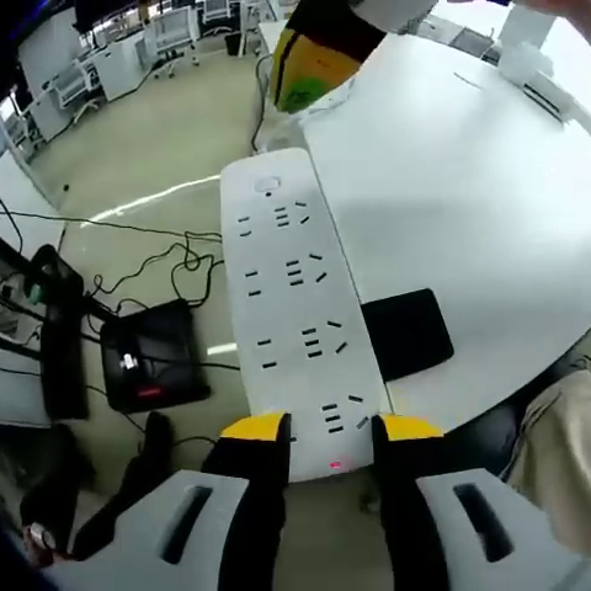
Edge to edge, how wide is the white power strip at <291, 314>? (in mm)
Somewhere near 74 mm.
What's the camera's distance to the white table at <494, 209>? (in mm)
It's 214 mm away.
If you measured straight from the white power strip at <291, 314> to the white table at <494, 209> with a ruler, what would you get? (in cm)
Around 22.6 cm, point to point.
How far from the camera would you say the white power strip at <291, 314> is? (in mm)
Roughly 143 mm from the viewpoint.
